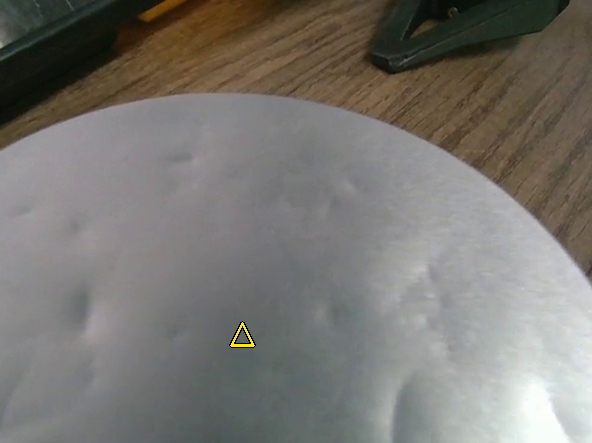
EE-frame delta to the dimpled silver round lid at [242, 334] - right: 0 mm, up: 47 mm, back: 34 mm
